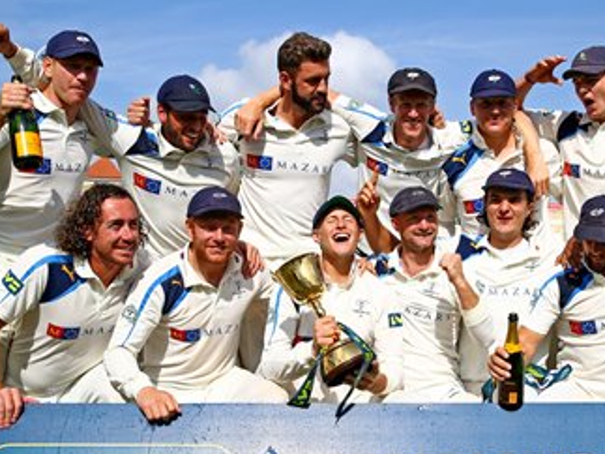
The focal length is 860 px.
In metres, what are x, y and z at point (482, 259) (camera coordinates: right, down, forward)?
(1.18, 0.21, 5.59)

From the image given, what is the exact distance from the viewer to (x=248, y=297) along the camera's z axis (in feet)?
17.4

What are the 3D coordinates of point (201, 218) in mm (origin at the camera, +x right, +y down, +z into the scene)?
(-568, -45, 4988)

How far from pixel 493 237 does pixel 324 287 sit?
1245 mm

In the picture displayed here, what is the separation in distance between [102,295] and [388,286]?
1733 millimetres

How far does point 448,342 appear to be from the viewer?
18.1 feet

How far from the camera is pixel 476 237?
6045mm

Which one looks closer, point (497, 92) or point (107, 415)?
point (107, 415)

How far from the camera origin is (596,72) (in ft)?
19.1

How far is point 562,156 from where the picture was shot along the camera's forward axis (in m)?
6.25

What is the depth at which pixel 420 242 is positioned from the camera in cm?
542

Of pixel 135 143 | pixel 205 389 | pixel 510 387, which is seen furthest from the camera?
pixel 135 143

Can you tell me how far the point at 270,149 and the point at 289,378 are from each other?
1858 mm

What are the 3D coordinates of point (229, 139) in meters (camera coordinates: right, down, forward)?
(-0.52, -0.63, 6.41)

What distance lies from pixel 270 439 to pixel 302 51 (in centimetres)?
297

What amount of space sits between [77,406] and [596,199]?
307 centimetres

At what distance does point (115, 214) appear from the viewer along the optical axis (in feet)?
16.5

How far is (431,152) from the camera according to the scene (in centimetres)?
640

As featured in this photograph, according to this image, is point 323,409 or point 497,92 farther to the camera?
point 497,92

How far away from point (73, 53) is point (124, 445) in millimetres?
2775

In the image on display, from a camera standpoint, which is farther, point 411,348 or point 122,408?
point 411,348

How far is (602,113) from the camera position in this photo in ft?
19.7

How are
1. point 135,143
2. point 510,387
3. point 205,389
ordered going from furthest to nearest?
1. point 135,143
2. point 205,389
3. point 510,387
